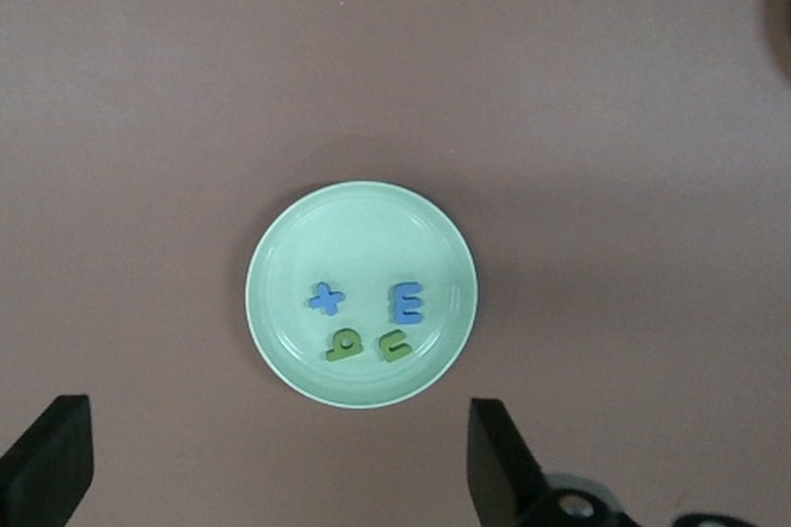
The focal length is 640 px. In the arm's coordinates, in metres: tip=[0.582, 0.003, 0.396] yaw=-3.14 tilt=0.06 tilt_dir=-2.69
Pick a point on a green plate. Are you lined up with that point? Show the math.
Green plate: at (360, 289)
Where the gripper would land: (285, 236)
Error right in the picture ≈ 0.066 m
Error up in the picture ≈ -0.049 m
Picture right, in the arm's axes = (cos(yaw), sin(yaw)) = (cos(-3.14), sin(-3.14)) = (-1.000, -0.002)
Picture up, in the arm's axes = (-sin(yaw), cos(yaw)) = (0.002, -1.000)
Move = error right · picture right + error up · picture up = 0.066 · (-1.000, -0.002) + (-0.049) · (0.002, -1.000) = (-0.066, 0.049) m
Goal = tip + move = (0.582, 0.003) + (-0.066, 0.049) = (0.516, 0.052) m
Distance to move = √((-0.066)² + 0.049²) = 0.082 m
Lined up (within 0.02 m)? 0.082 ≥ 0.02, so no
